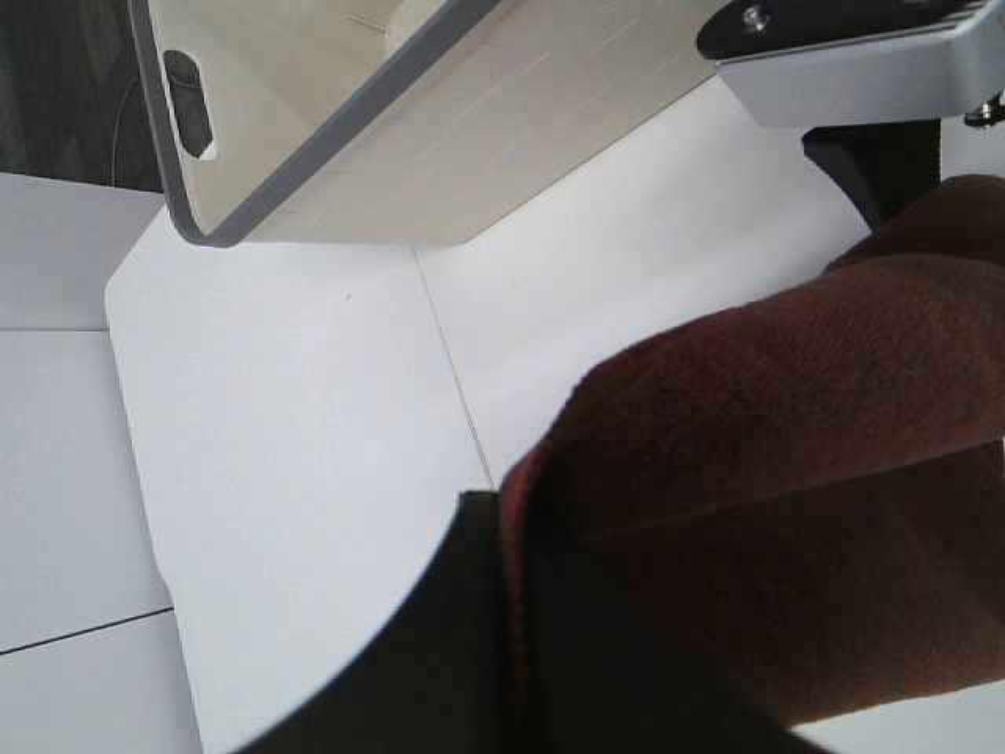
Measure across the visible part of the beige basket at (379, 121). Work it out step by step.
Physical size: about 31.3 cm
Opposite edges: (153, 122), (639, 122)
Size in pixels = 639 - 153 = 486 px
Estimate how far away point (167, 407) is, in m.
0.950
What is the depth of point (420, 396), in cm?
64.1
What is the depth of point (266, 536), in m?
0.805
